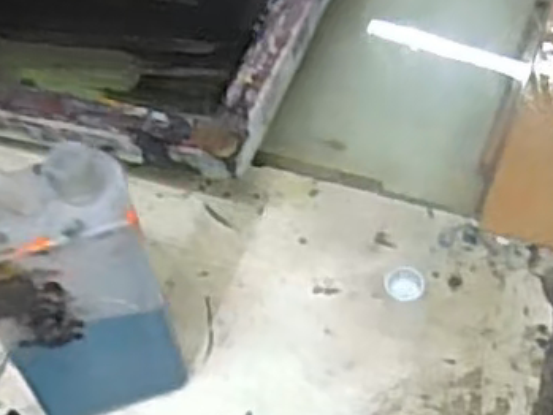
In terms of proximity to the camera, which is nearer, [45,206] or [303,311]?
[45,206]

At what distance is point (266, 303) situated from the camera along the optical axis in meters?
0.67

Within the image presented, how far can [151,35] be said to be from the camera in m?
0.78

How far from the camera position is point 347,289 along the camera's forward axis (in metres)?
0.67

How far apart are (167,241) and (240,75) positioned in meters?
0.13

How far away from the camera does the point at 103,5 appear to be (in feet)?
2.68

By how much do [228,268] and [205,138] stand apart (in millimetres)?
98

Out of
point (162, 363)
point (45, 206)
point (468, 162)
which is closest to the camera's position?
point (45, 206)

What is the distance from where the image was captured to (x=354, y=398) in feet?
2.04

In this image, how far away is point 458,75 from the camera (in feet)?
2.54

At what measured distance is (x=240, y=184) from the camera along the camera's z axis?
728mm

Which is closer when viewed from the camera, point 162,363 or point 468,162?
point 162,363

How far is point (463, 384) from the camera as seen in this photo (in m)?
0.62

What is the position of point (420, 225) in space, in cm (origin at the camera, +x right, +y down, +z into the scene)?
(10.8, 1.4, 69.8)

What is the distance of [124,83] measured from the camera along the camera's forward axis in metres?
0.75

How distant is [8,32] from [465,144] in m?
0.39

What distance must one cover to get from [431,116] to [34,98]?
0.31 m

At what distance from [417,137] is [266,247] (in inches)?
6.25

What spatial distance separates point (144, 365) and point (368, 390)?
14.9 centimetres

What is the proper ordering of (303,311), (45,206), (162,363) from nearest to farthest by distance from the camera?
(45,206) → (162,363) → (303,311)

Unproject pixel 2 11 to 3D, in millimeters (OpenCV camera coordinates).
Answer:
(-235, -168, 829)

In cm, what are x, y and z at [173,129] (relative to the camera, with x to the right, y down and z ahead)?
(-7.2, -5.5, 66.5)

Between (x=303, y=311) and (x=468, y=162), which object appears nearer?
(x=303, y=311)
